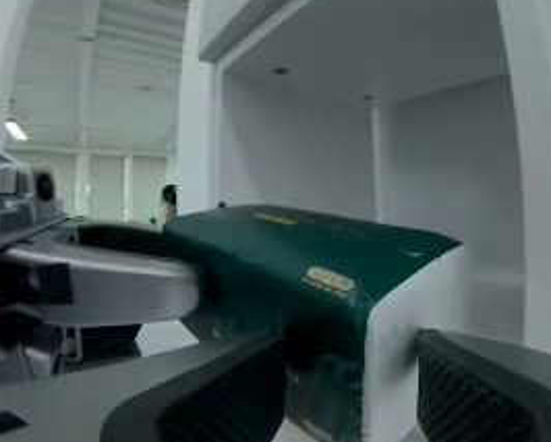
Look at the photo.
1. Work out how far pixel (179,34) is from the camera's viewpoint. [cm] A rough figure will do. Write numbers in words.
two hundred forty-six centimetres
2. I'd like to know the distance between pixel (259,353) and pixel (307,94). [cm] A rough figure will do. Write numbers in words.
thirty-one centimetres
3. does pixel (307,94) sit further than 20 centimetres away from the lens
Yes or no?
yes
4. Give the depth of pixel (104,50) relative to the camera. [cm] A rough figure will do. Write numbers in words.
two hundred sixty-one centimetres
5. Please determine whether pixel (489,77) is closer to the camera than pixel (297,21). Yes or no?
no
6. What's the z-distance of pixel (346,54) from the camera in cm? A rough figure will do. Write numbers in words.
twenty-five centimetres
